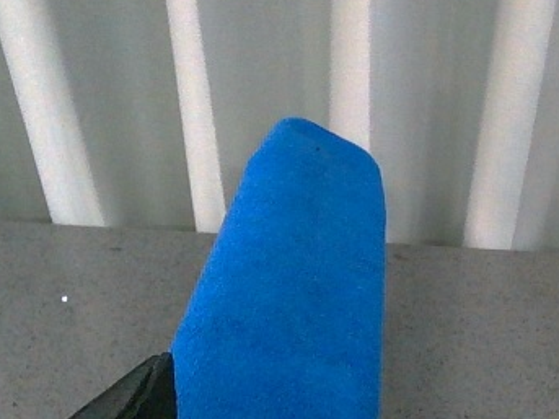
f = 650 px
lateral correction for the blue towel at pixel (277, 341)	left
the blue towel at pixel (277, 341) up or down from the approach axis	down
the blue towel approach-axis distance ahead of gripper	0.184 meters
